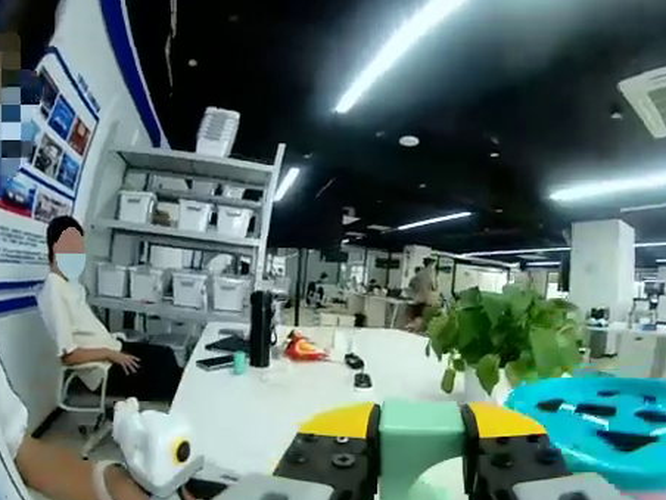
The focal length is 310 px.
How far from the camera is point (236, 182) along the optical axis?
272.6 cm

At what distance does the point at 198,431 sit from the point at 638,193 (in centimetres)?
520.7

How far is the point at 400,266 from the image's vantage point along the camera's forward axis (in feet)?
19.072

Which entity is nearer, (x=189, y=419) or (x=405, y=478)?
(x=405, y=478)

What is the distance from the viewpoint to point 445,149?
10.827 feet

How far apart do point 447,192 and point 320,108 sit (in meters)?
2.458

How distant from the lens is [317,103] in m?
2.922

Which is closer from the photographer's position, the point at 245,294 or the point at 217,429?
the point at 217,429

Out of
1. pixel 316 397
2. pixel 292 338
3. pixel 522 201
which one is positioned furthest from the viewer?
pixel 522 201

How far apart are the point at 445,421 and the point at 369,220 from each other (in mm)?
5764

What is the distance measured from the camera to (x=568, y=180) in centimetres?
303.5

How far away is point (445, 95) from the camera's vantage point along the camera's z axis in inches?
92.51

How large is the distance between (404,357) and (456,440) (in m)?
1.105

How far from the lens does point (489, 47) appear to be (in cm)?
164.1

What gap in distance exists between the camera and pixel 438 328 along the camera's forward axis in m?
0.619

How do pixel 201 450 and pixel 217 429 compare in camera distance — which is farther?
pixel 217 429

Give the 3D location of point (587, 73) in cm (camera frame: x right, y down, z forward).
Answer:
(173.2, -137.7, 141.7)

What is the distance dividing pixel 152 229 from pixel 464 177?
369.9 cm

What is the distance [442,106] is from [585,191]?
2351 mm

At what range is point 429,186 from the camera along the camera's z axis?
4374mm

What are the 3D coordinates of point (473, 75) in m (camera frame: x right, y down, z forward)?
(1.025, -1.418, 2.003)

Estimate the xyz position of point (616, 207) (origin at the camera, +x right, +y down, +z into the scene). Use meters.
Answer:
(4.328, -0.769, 3.298)

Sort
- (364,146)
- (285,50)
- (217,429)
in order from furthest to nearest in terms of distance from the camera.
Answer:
1. (364,146)
2. (285,50)
3. (217,429)
